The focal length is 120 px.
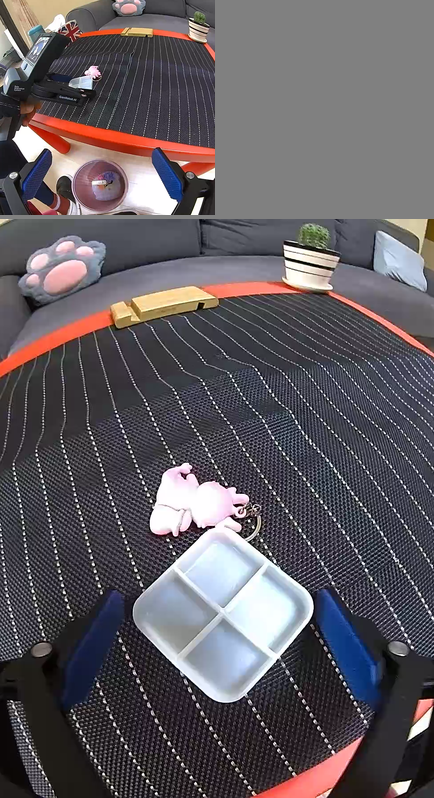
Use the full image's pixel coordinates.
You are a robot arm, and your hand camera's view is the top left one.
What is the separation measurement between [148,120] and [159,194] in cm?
51.1

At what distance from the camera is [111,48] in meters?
0.38

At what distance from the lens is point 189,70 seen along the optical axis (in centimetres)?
25.4

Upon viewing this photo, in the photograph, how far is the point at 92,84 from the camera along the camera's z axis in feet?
0.89

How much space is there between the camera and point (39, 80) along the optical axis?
156 mm

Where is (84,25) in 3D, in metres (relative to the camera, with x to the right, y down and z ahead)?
(-0.136, -0.528, 0.656)

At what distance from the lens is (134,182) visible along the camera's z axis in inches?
20.57

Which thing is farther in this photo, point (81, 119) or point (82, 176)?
point (82, 176)

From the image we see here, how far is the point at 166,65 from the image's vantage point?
0.28 metres

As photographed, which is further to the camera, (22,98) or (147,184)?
(147,184)

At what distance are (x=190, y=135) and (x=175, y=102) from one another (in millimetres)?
72

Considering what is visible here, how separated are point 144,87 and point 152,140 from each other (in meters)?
0.11

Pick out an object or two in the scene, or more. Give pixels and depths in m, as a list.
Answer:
- small bin [81, 198]: 0.369 m

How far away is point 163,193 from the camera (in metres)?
0.45

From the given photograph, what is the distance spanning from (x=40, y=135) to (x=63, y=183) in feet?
0.94

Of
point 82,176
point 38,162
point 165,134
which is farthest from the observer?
point 82,176

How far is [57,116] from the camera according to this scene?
24.5 centimetres

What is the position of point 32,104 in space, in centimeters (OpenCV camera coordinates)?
(-11.6, -0.7, 16.7)
